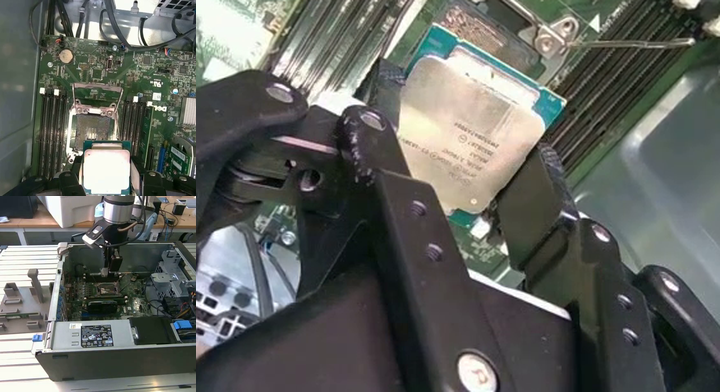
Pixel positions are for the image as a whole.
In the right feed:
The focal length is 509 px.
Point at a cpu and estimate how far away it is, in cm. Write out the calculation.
Position in the image: (473, 126)
Edge pixels: (400, 88), (520, 164)
Apparent span = sqrt((520 - 400)^2 + (164 - 88)^2) = 142 px
Real span: about 4.3 cm
Distance from the camera = focal length * real span / apparent span = 509 * 4.3 / 142 = 15.4 cm
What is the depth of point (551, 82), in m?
0.251
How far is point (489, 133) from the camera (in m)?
0.148
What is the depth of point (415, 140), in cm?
14.9
